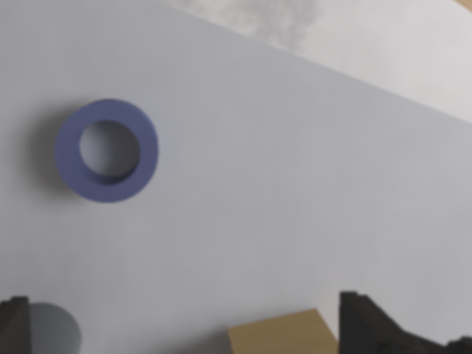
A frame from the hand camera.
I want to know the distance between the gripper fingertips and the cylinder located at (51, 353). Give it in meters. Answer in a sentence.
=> Right now, the cylinder located at (51, 353) is 0.101 m from the gripper tips.
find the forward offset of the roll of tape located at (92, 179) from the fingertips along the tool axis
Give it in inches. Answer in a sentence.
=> For the fingertips to be even with the roll of tape located at (92, 179), the arm must advance 3.4 in.
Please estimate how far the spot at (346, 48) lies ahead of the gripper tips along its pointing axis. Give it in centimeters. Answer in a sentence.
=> The forward distance from the fingertips along the tool axis to the spot at (346, 48) is 10.4 cm.
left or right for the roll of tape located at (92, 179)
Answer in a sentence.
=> To line up with the roll of tape located at (92, 179), the gripper must shift left.
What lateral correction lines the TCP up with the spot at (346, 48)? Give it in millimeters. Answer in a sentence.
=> Relative to the jaws, the side-to-side position of the spot at (346, 48) is 85 mm right.
